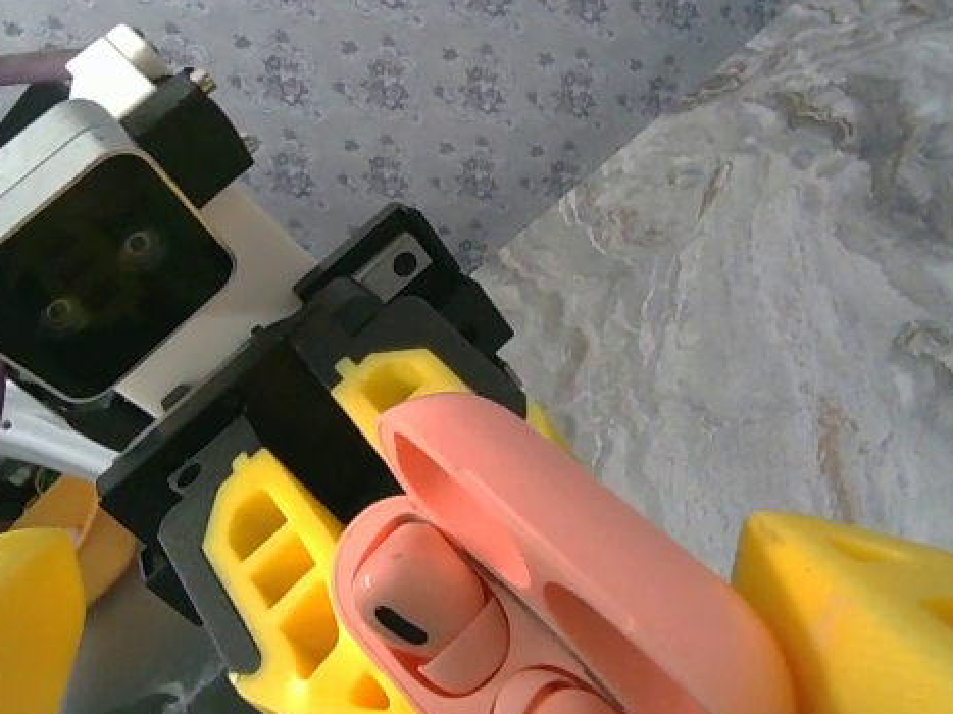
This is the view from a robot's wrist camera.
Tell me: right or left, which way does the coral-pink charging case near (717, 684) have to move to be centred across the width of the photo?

left

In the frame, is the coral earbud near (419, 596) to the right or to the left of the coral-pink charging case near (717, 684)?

left

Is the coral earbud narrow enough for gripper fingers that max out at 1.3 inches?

yes

